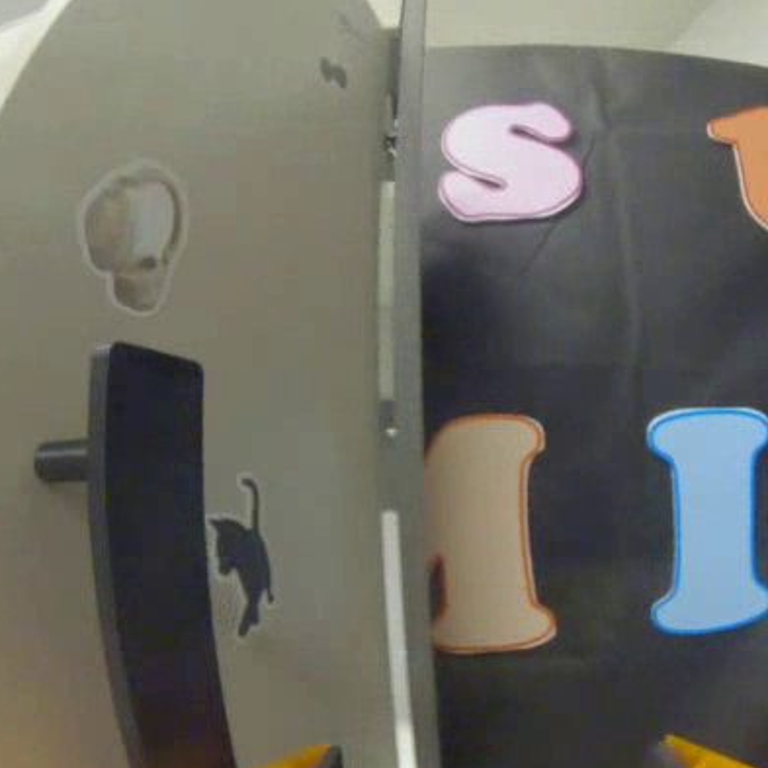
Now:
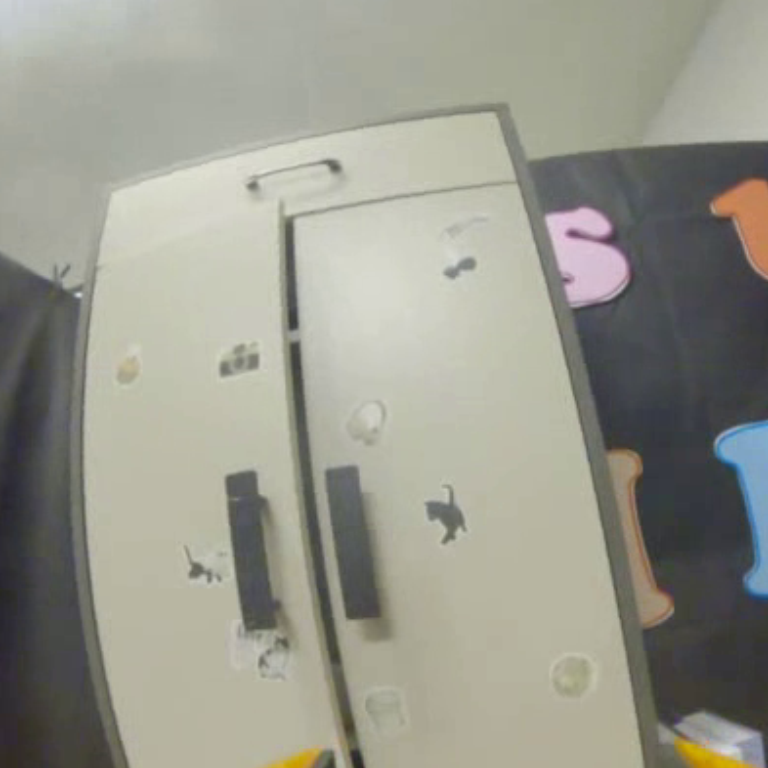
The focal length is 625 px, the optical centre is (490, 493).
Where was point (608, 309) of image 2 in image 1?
[541, 230]
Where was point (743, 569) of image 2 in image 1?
[654, 593]
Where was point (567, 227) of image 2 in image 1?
[512, 123]
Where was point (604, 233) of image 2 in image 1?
[559, 136]
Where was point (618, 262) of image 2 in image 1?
[568, 174]
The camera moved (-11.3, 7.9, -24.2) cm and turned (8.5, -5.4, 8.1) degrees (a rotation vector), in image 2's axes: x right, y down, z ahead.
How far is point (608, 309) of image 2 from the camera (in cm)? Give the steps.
Match in image 1: (541, 230)
Lens distortion: too large to triangulate
Depth ~ 104.8 cm
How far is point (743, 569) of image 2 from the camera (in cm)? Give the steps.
Match in image 1: (654, 593)
Lens distortion: too large to triangulate
Depth ~ 95.8 cm
